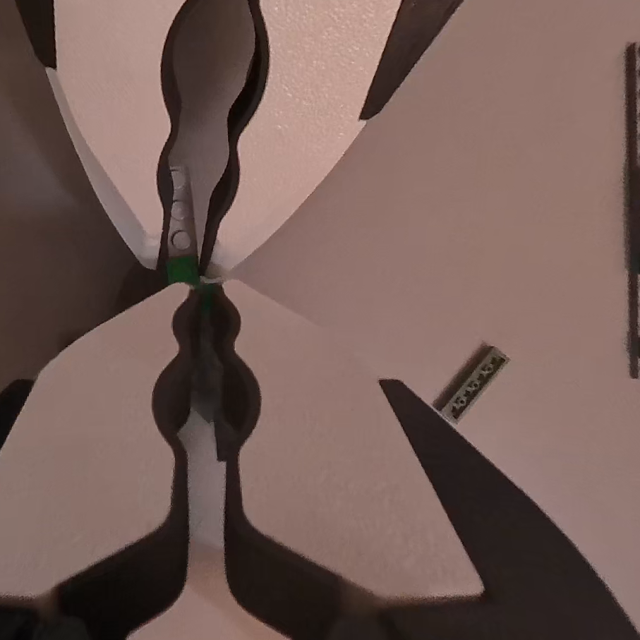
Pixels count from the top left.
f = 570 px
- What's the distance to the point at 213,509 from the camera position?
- 210 millimetres.
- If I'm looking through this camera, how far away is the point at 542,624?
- 67 millimetres.
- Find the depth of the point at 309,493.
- 76 millimetres.
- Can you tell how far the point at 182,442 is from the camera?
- 205 millimetres.
